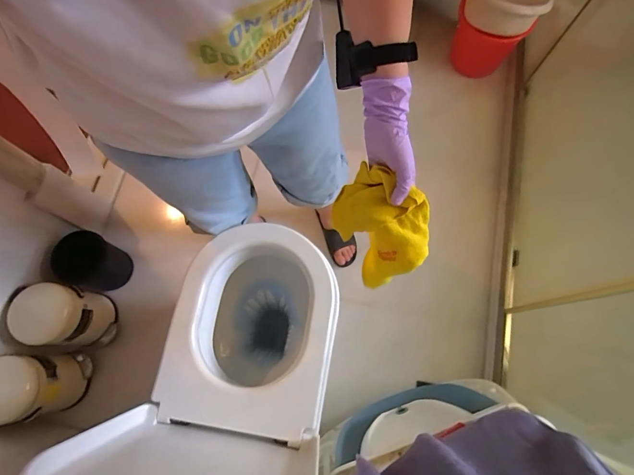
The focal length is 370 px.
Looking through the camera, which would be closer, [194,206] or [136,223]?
[194,206]

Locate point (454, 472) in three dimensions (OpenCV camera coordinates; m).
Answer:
(0.224, 0.382, 0.605)

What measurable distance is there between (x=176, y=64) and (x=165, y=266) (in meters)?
1.257

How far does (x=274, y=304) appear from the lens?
3.336 feet

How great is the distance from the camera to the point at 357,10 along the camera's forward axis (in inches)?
16.46

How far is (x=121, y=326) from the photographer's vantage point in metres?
1.230

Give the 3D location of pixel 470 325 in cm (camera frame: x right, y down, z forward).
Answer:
(48.8, 27.8, 118.0)

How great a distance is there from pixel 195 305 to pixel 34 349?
2.149ft

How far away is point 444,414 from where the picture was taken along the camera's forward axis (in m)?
0.907

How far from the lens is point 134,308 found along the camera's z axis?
1286 mm

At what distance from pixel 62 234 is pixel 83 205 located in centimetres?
12.1

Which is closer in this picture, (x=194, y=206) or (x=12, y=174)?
(x=194, y=206)

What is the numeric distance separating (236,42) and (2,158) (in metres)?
0.952

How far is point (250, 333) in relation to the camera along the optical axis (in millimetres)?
992

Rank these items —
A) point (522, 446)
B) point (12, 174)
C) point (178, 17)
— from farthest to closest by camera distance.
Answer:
1. point (12, 174)
2. point (522, 446)
3. point (178, 17)

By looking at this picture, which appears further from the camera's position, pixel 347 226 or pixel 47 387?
pixel 47 387

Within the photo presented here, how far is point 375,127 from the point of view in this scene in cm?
49.2

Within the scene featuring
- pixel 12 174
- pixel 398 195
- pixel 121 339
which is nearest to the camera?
pixel 398 195

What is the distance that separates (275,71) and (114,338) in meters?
1.168

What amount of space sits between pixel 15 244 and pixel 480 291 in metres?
1.365

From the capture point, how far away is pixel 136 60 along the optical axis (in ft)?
0.752

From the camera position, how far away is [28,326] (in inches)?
38.51

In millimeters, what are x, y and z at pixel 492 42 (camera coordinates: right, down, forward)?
(610, -679, 1297)
